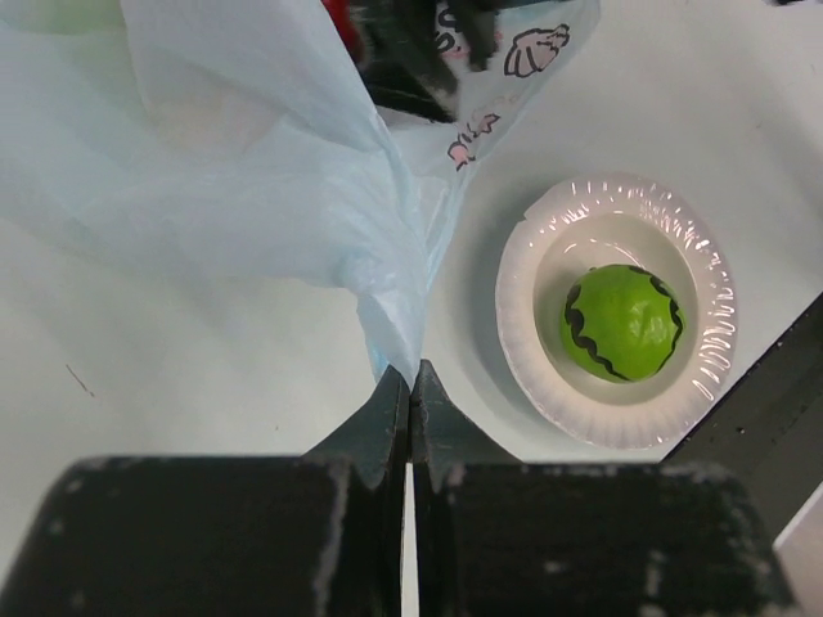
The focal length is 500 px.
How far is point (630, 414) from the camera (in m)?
0.367
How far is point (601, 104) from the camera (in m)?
0.431
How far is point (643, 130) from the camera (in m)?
0.440
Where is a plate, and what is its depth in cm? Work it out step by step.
Pixel: (601, 219)
Edge pixels: (615, 172), (615, 447)
Apparent size = 447 − 172 = 275 px
Actual size ≈ 20.7 cm
Depth = focal length × actual size ÷ apparent size = 500 × 20.7 ÷ 275 = 37.6 cm
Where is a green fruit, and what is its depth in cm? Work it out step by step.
Pixel: (621, 320)
Edge pixels: (567, 296), (674, 349)
Apparent size = √((674 − 567)² + (349 − 296)²) = 119 px
Actual size ≈ 7.6 cm
Depth = focal length × actual size ÷ apparent size = 500 × 7.6 ÷ 119 = 31.9 cm
